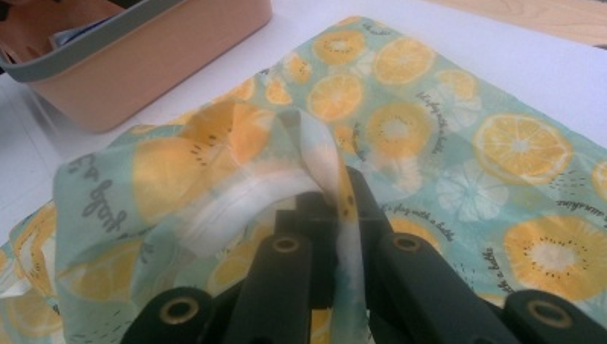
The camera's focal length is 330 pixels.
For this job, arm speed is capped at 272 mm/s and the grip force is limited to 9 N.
**Compute the depth of pixel (469, 46) in camera coordinates. Answer in centimeters. A rough figure will do. Write numbers in words.**
Thirty-one centimetres.

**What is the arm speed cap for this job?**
272 mm/s

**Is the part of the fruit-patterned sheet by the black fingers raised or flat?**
Raised

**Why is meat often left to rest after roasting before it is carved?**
Resting helps the meat keep more of its juices when it is cut.

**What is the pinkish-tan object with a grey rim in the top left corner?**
It is an open bin or storage container.

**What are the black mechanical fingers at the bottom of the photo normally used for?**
Gripping and picking up objects

